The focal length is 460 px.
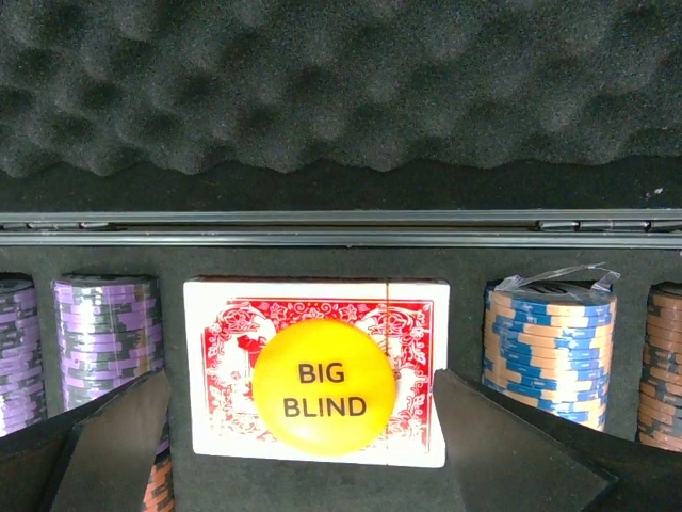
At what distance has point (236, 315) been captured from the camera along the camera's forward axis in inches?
6.23

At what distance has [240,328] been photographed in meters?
0.159

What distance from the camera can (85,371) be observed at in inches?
6.06

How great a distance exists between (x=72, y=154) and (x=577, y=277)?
0.175 meters

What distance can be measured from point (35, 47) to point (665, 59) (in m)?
0.170

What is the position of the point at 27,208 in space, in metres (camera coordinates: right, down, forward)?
(-0.112, -0.017, 0.157)

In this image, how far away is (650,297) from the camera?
0.154m

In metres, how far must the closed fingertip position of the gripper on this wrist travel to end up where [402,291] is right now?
0.043

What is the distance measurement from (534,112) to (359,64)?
0.172ft

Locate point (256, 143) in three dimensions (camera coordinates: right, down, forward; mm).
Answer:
(-28, -36, 148)

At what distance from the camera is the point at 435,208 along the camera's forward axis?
14.9cm

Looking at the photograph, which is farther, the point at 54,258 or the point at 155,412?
the point at 54,258

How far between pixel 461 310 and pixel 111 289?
0.390 feet

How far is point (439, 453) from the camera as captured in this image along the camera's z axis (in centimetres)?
16.1

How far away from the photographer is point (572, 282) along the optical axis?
15.6cm

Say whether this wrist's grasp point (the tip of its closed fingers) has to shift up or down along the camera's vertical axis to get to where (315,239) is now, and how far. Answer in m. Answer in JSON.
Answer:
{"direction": "up", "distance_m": 0.043}

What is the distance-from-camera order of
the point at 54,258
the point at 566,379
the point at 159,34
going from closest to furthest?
the point at 159,34 → the point at 566,379 → the point at 54,258

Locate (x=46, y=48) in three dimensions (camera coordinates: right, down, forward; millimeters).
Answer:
(-84, -59, 125)

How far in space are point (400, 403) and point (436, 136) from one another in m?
0.089

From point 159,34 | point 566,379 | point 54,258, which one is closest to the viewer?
point 159,34

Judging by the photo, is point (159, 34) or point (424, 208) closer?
point (159, 34)

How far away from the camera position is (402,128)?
142 mm

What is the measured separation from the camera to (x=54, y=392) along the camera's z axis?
0.175 m

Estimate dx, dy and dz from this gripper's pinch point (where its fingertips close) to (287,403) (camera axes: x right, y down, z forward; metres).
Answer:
(-0.006, 0.013, 0.012)

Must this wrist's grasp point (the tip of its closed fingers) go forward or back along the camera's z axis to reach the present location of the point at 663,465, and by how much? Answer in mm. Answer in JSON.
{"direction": "back", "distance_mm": 85}

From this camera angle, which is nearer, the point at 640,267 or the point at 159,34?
the point at 159,34

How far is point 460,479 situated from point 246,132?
117mm
